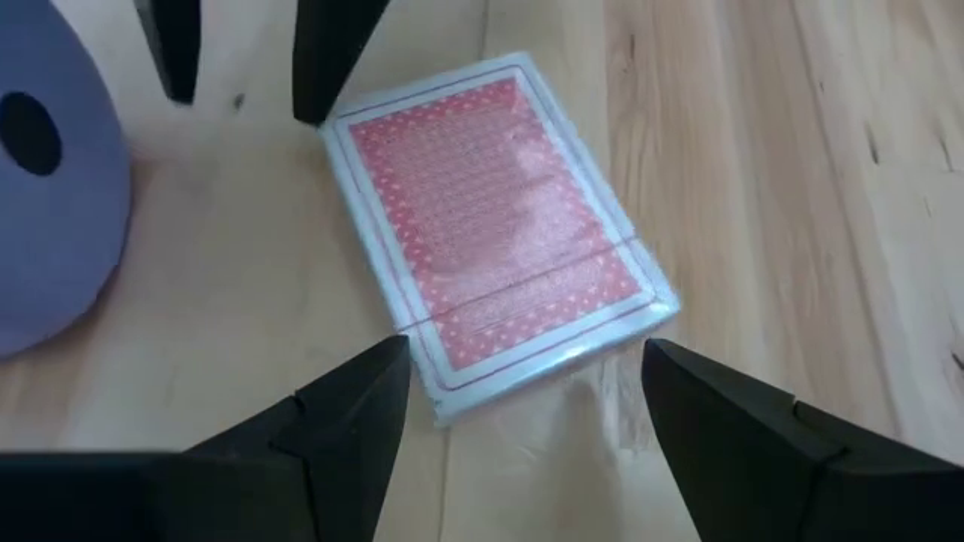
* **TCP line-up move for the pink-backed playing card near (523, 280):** Left: 0.0 cm, up: 1.0 cm.
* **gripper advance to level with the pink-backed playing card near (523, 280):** 2.0 cm.
